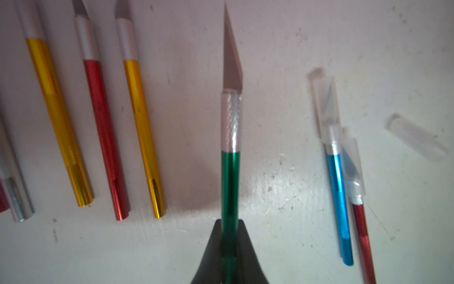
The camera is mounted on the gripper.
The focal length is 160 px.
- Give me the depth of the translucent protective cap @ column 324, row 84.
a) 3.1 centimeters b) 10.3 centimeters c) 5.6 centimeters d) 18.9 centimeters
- b)
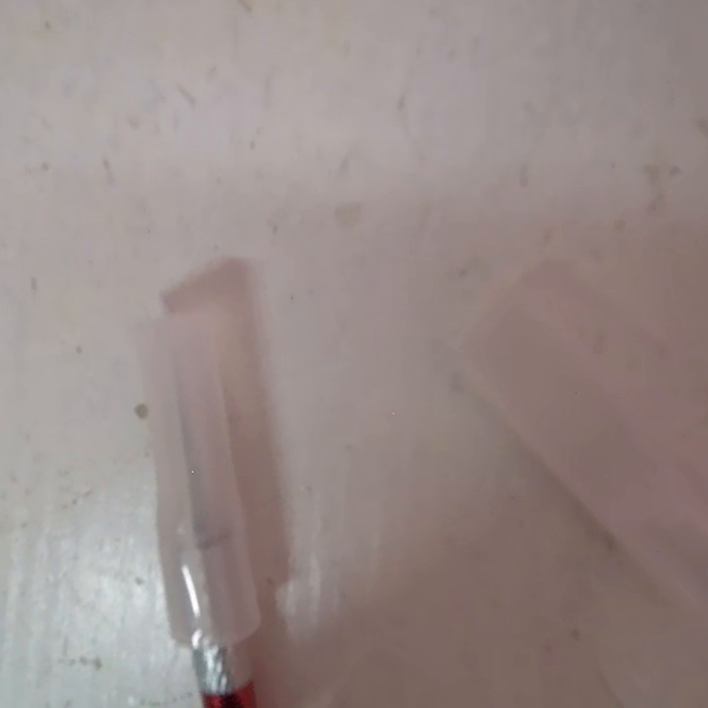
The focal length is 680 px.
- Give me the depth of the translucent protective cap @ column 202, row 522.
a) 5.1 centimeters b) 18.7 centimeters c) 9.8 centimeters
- c)
